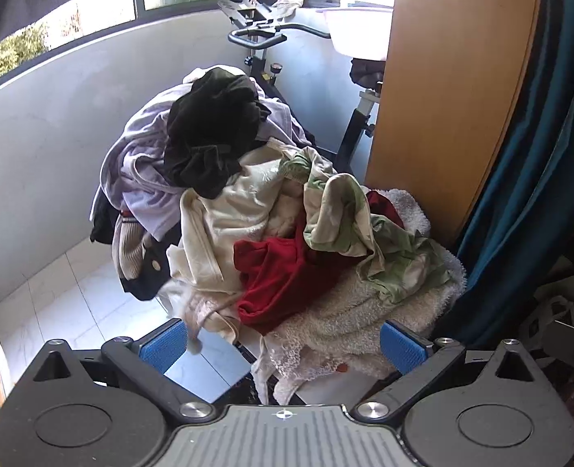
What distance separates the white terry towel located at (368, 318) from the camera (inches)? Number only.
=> 22.2
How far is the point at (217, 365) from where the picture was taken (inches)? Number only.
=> 41.4
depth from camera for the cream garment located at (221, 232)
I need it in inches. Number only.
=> 23.2
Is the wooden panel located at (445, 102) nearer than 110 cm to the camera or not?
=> Yes.
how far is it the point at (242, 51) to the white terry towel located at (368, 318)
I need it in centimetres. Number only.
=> 166.1
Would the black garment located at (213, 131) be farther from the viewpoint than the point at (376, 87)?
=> No.
